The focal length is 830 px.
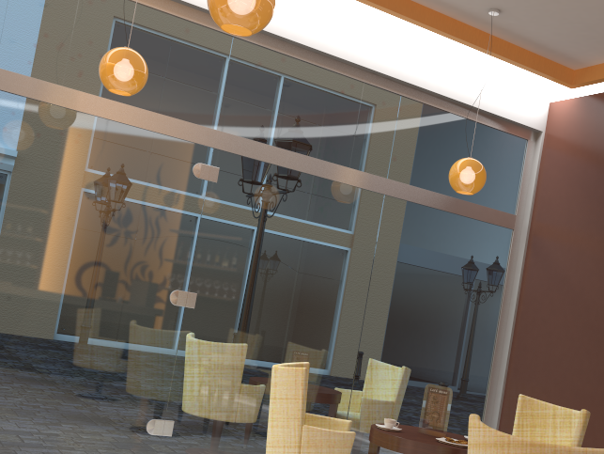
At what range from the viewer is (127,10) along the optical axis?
6.31 m

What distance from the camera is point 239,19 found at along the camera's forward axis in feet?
11.9

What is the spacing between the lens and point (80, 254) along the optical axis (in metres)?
6.11

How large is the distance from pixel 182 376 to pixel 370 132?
2.64 meters

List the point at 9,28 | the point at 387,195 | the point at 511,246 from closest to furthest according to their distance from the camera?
the point at 9,28 → the point at 387,195 → the point at 511,246

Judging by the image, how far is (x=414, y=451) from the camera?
16.5 feet

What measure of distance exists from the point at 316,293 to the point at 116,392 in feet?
5.98

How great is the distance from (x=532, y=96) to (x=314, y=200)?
2.60 metres

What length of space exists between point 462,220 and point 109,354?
11.4ft

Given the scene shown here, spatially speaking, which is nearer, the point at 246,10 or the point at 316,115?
the point at 246,10

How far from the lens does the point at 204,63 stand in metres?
6.58

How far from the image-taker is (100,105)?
6194mm

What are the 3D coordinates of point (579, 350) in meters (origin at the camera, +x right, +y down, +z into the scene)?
(2.44, 1.08, 7.17)

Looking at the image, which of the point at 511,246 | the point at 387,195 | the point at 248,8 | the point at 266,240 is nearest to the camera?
the point at 248,8

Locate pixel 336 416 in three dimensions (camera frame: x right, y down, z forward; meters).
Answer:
(0.30, 1.64, 7.10)

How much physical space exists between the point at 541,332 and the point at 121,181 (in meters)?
4.03

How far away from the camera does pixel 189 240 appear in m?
6.50

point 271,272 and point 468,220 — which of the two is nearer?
point 271,272

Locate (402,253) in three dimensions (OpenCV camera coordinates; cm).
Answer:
(90, 24, 744)

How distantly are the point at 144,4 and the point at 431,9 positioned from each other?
2.32m

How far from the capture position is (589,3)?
247 inches

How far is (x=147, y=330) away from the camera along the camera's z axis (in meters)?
6.33

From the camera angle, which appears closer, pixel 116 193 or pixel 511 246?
pixel 116 193
